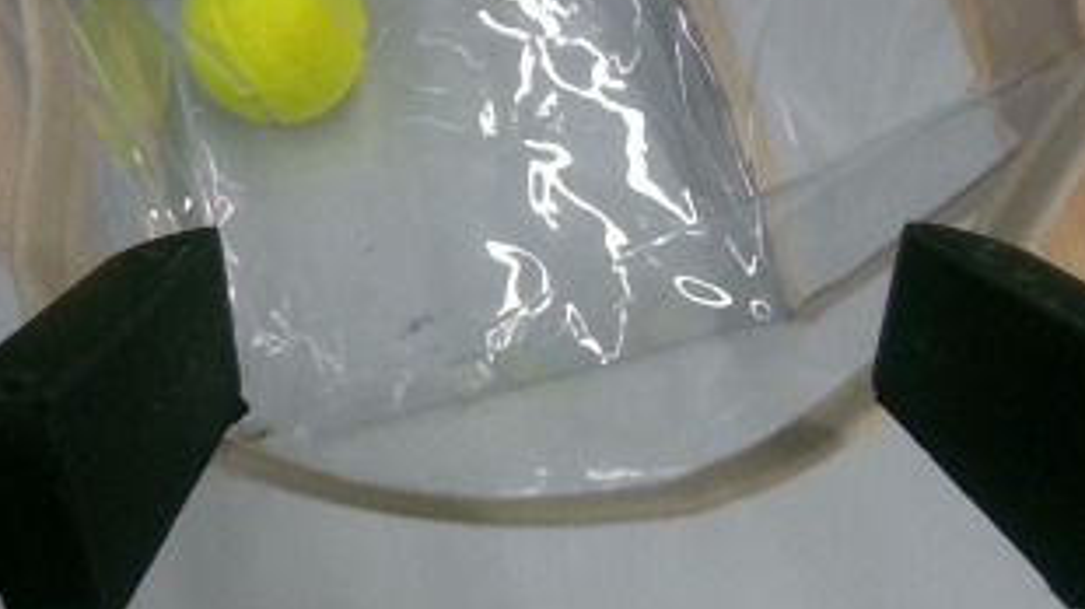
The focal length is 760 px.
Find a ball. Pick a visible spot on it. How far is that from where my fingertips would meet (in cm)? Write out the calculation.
Where the fingertips would meet: pixel (562, 323), depth ≈ 11.2 cm
Ball: pixel (274, 29), depth ≈ 27.7 cm
Forward = object depth − fingertip depth = 27.7 − 11.2 = 16.5 cm
Right of the fingertips ≈ -9.2 cm
Down from the fingertips ≈ -9.7 cm
Straight-line distance = √(forward² + right² + down²) = √(16.5² + (-9.2)² + (-9.7)²) = 21.2 cm
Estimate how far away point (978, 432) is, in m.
0.09
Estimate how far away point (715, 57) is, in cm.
33.6
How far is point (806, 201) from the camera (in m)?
0.33
